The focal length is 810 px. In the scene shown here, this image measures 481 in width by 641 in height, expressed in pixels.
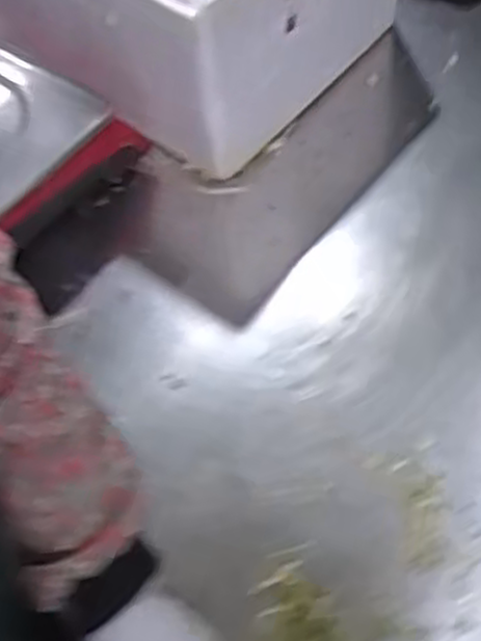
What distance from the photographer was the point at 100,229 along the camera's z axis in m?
0.79

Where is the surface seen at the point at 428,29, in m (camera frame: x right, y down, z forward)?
(0.218, -0.338, 0.908)

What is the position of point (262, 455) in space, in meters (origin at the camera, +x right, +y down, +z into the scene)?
(0.019, 0.113, 0.689)

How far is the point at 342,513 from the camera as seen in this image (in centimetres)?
65.6

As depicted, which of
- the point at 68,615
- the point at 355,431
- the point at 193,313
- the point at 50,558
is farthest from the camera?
the point at 193,313

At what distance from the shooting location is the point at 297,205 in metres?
0.82

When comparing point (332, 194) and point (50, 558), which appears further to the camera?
point (332, 194)

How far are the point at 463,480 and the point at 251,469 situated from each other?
0.17 m

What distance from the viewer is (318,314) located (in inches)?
29.39

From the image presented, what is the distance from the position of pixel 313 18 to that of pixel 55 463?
501mm

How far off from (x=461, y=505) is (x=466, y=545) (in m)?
0.03

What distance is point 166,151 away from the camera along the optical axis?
0.84m

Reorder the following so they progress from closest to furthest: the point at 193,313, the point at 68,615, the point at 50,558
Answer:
1. the point at 50,558
2. the point at 68,615
3. the point at 193,313

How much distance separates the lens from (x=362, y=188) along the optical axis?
2.729 ft

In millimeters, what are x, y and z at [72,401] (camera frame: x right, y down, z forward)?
(-103, 49, 514)

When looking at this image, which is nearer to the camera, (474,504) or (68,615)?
(68,615)

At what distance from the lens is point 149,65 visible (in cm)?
74.0

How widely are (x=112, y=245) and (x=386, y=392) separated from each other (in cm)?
29.8

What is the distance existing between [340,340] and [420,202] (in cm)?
19.4

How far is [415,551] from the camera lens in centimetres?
63.6

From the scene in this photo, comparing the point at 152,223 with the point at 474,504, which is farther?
the point at 152,223

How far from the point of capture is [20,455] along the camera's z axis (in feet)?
1.58

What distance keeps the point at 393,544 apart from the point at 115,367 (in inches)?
11.23
